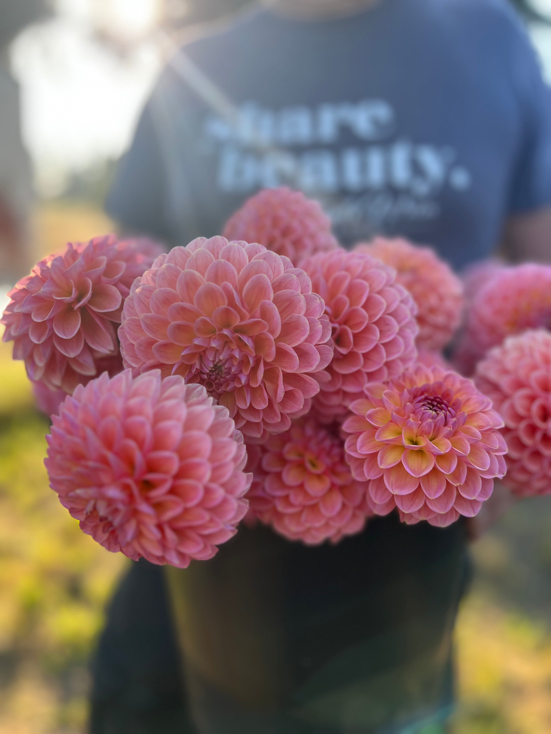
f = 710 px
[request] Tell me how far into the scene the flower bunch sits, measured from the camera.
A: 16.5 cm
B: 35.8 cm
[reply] B: 35.8 cm
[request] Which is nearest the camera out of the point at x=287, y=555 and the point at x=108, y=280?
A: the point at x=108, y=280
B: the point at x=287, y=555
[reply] A: the point at x=108, y=280
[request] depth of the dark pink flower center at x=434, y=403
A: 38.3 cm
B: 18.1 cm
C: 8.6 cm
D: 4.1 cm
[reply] A: 38.3 cm
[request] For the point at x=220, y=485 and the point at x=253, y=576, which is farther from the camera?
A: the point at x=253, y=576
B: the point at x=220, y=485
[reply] A: the point at x=253, y=576
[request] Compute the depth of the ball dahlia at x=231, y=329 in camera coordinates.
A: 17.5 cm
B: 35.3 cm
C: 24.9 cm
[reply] B: 35.3 cm
